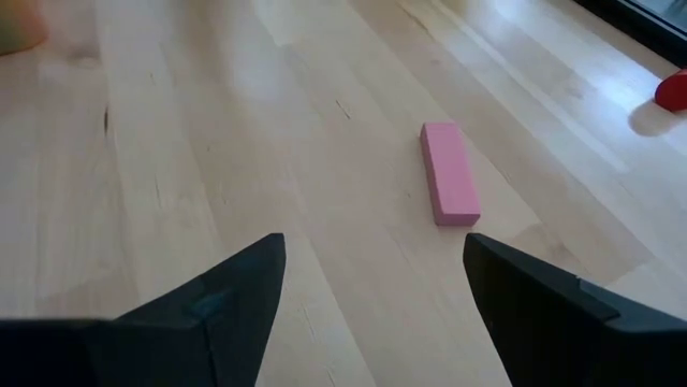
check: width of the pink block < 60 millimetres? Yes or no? yes
